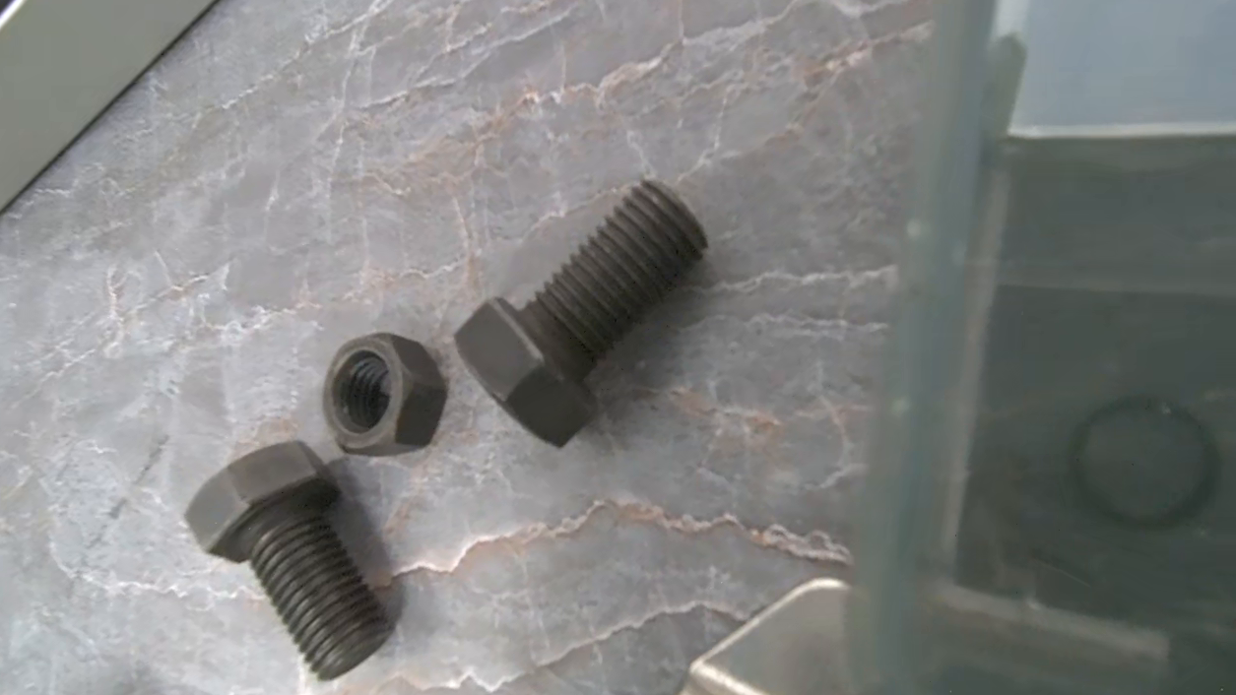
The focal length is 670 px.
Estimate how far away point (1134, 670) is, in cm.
8.3
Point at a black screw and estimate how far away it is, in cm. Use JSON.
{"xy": [530, 348], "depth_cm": 9.8}
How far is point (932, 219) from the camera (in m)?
0.10
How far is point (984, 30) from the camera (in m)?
0.10
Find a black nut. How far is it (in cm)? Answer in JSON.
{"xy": [379, 373], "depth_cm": 13.3}
